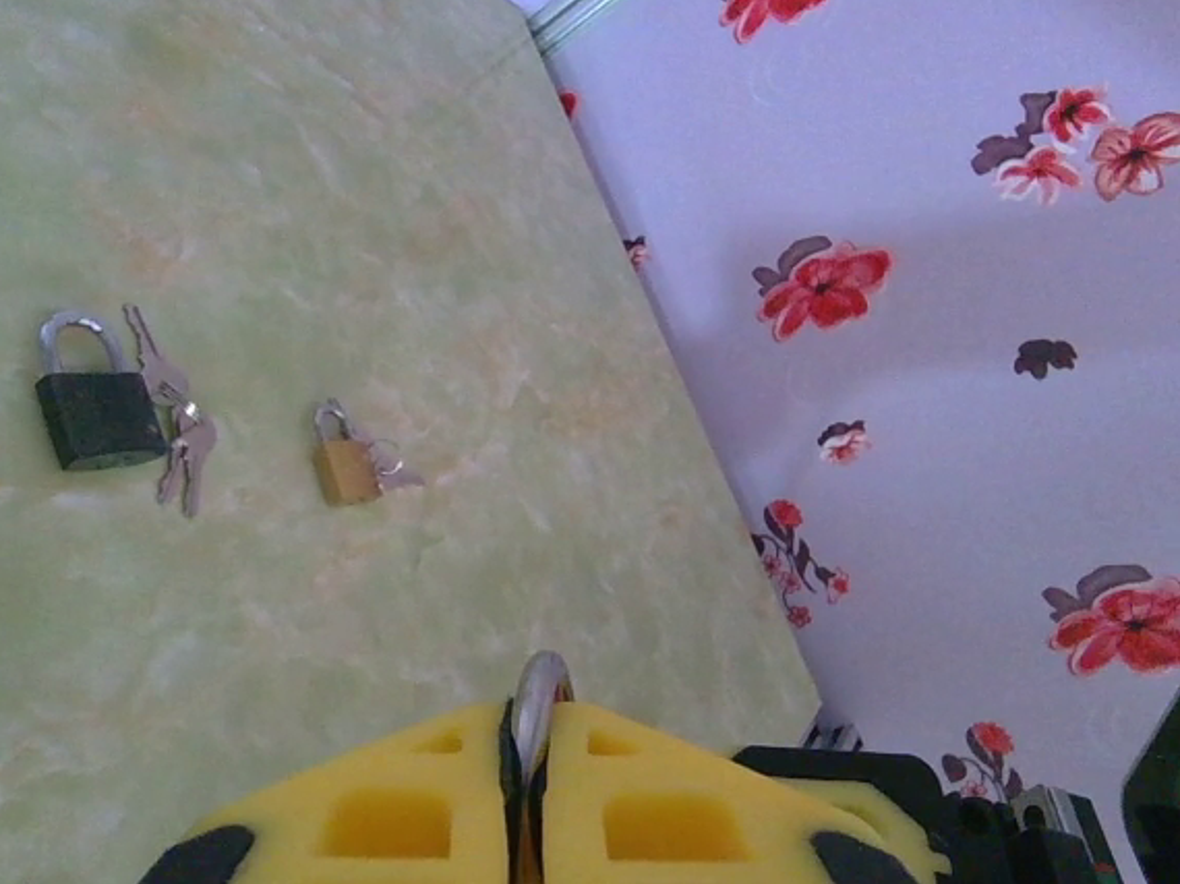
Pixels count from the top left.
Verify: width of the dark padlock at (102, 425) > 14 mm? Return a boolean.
true
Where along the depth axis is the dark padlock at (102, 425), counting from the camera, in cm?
24.2 cm
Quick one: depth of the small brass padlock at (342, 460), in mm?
325 mm
